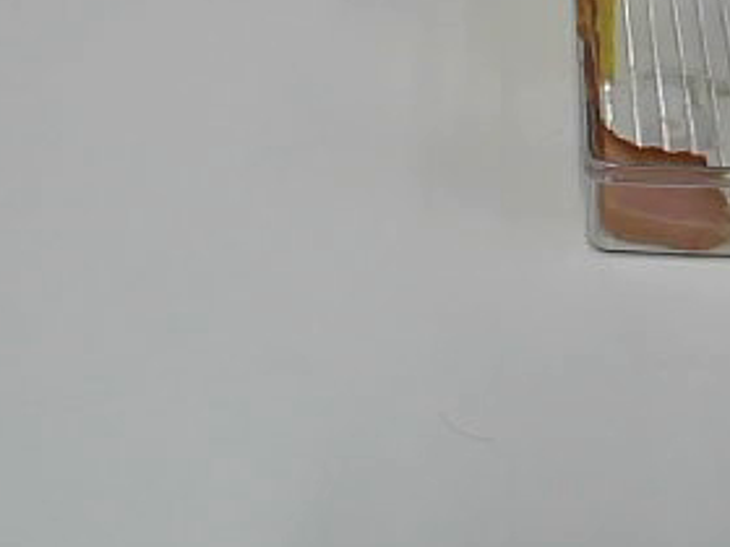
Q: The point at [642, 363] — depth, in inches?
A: 17.2
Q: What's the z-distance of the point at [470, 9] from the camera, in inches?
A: 22.3
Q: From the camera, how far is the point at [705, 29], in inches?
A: 21.9
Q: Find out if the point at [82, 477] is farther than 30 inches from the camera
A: No.
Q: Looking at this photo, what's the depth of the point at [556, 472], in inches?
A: 16.1
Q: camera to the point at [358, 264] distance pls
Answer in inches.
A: 18.5
